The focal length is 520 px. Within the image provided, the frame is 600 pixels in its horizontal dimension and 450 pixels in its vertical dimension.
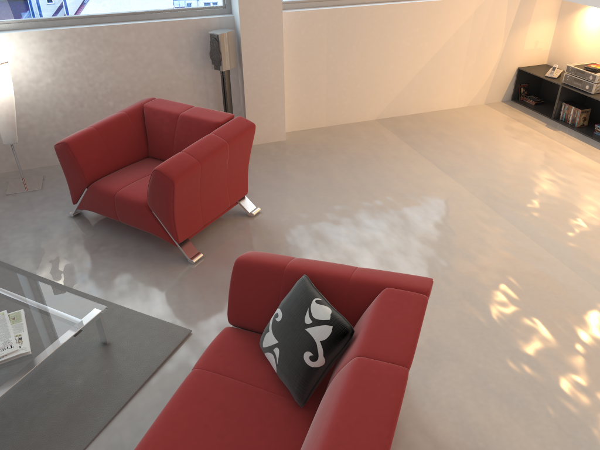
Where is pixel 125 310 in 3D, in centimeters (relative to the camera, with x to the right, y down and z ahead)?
(-106, 52, 315)

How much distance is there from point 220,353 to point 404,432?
94cm

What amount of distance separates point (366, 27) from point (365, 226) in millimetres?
2380

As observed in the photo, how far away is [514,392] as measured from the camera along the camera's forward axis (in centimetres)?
262

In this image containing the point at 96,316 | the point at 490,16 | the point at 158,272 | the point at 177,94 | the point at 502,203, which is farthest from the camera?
the point at 490,16

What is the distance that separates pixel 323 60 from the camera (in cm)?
525

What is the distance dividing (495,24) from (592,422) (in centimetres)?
457

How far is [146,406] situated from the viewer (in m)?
2.57

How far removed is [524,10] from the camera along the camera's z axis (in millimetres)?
5737

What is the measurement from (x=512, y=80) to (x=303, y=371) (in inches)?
210

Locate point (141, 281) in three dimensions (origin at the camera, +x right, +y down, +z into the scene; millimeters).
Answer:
(-1038, 370, 3402)

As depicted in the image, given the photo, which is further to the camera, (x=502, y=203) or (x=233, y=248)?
(x=502, y=203)

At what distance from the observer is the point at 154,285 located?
3365mm

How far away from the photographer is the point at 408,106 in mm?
5864

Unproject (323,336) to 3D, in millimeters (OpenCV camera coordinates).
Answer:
(91, 439, 2045)

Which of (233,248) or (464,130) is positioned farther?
(464,130)

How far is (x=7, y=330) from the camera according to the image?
2.57 meters

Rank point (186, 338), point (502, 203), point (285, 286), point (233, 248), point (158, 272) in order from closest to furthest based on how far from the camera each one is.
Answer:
point (285, 286) → point (186, 338) → point (158, 272) → point (233, 248) → point (502, 203)

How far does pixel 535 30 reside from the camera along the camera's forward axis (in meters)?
5.92

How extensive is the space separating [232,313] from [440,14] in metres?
4.33

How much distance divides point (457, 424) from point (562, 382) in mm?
655

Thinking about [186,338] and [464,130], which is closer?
[186,338]

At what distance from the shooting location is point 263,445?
6.44 feet
